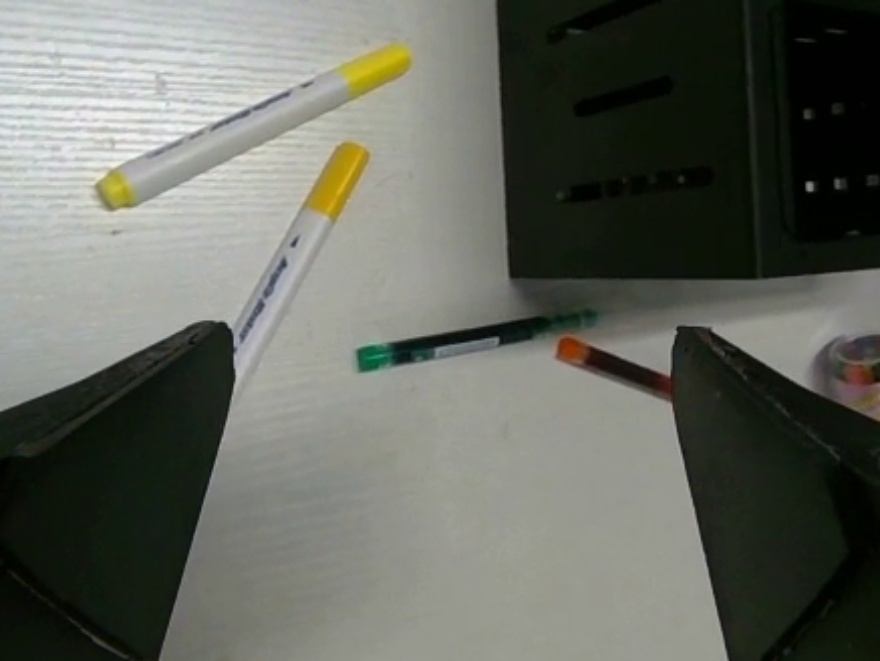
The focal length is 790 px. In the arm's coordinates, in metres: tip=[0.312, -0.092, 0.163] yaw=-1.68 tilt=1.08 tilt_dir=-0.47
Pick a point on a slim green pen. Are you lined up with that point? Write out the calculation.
Slim green pen: pixel (488, 337)
Spot straight below the gripper: (224, 334)
Gap right in the picture ≈ 0.105 m
Gap up in the picture ≈ -0.002 m
Picture right, in the arm's axes = (cos(yaw), sin(yaw)) = (cos(-1.68), sin(-1.68)) = (-0.109, -0.994)
Picture up, in the arm's axes = (-sin(yaw), cos(yaw)) = (0.994, -0.109)
Move = gap right · picture right + gap up · picture up = 0.105 · (-0.109, -0.994) + (-0.002) · (0.994, -0.109) = (-0.013, -0.104) m
Goal = tip + move = (0.312, -0.092) + (-0.013, -0.104) = (0.299, -0.196) m
Distance to move = √((-0.013)² + (-0.104)²) = 0.105 m
Lined up (within 0.02 m)? 0.105 ≥ 0.02, so no
